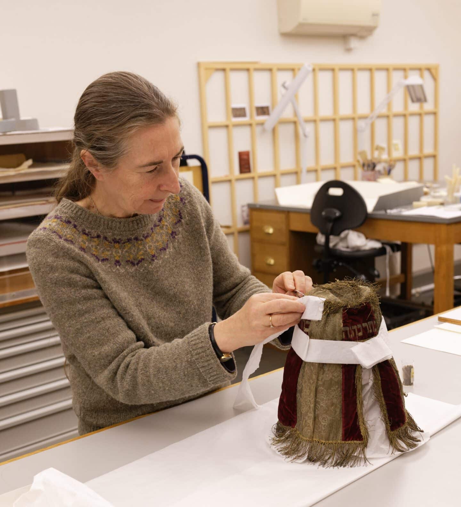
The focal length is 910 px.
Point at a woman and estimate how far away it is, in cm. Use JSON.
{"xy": [143, 264], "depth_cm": 154.5}
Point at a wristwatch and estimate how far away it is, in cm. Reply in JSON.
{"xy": [216, 348], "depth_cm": 141.1}
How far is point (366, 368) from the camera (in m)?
1.34
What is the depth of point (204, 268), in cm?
160.5
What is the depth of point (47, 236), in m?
1.48
